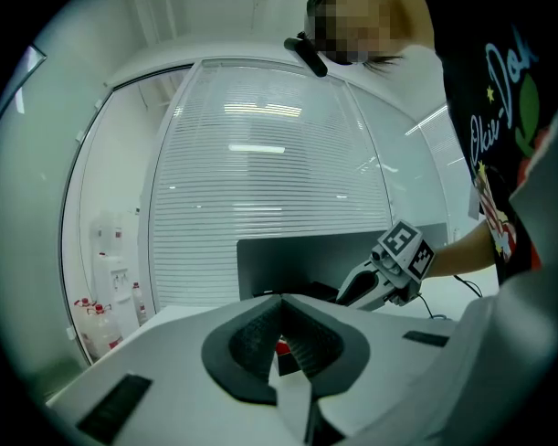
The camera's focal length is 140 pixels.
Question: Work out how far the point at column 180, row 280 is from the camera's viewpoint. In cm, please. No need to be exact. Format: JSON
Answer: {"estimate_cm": 47}

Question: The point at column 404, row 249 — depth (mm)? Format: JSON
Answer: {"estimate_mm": 162}

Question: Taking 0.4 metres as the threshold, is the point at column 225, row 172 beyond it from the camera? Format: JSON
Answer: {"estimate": true}

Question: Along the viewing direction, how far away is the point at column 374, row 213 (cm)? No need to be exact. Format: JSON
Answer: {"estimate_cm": 74}

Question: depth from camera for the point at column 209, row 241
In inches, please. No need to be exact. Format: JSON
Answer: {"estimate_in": 21}

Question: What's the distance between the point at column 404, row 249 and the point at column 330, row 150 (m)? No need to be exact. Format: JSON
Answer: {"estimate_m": 0.76}

